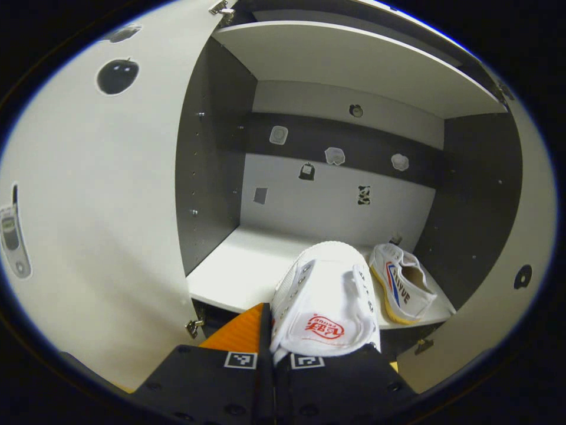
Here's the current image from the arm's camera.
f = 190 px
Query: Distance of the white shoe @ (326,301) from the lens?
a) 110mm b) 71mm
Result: a)
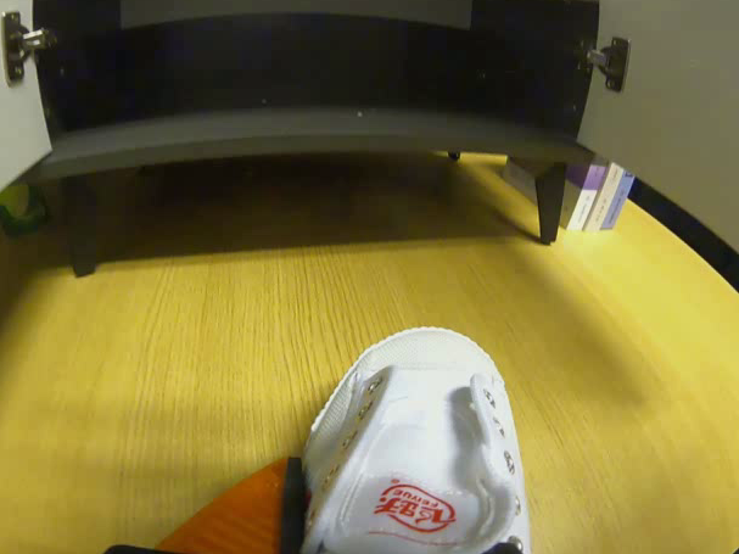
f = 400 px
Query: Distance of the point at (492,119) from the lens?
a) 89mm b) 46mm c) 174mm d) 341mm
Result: d)
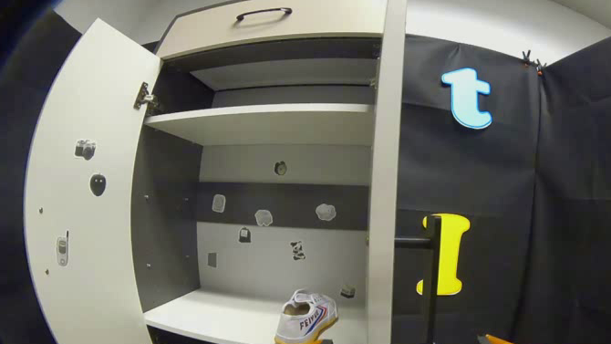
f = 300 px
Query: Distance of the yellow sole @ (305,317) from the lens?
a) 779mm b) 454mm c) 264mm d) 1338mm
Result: b)
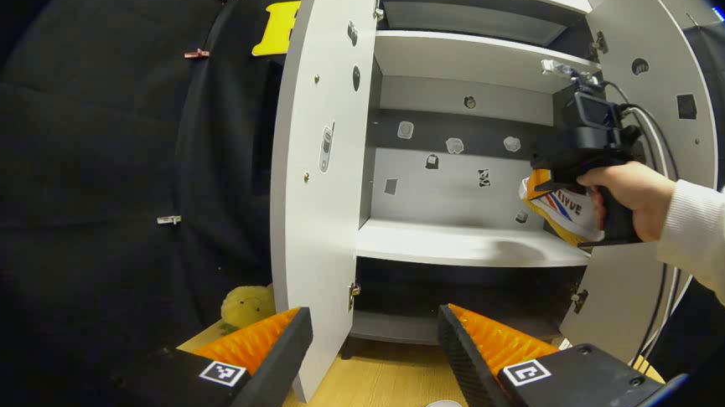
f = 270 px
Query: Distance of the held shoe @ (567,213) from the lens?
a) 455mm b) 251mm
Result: b)
